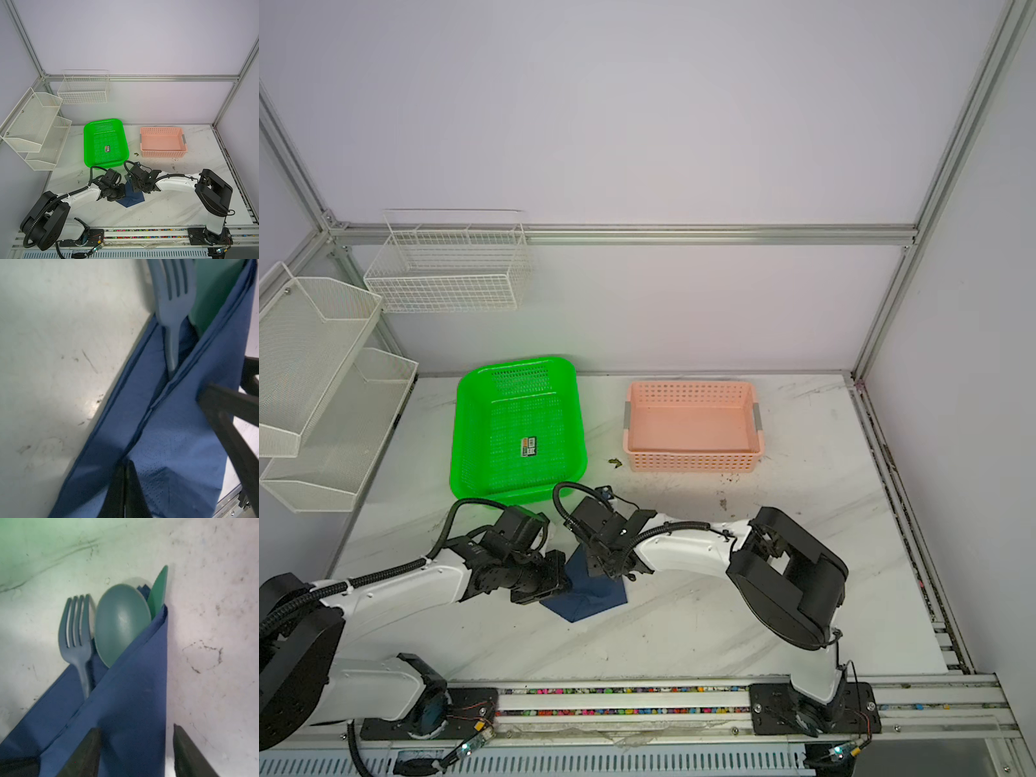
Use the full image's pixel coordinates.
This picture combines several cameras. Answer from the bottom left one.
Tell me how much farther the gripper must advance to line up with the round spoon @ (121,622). 2.8 cm
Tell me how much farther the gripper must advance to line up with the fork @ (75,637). 3.7 cm
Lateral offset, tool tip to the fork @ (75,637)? Left: 3.9 cm
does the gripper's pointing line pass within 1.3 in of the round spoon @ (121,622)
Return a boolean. False
